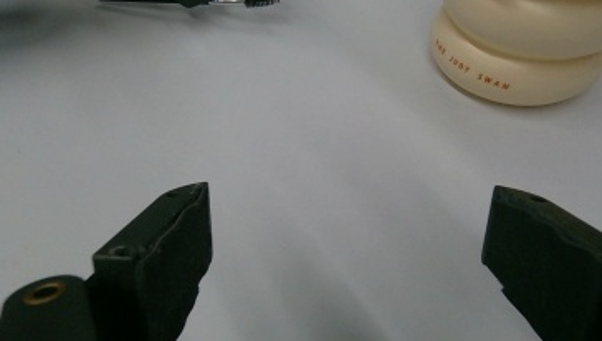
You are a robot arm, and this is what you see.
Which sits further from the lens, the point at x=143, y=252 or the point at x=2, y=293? the point at x=2, y=293
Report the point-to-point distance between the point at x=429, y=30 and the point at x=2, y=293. approximately 296 mm
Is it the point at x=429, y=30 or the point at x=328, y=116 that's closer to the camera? the point at x=328, y=116
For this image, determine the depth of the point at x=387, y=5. approximately 282 mm
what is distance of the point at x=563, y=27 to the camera approximately 164 mm
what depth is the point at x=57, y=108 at approximately 246 mm
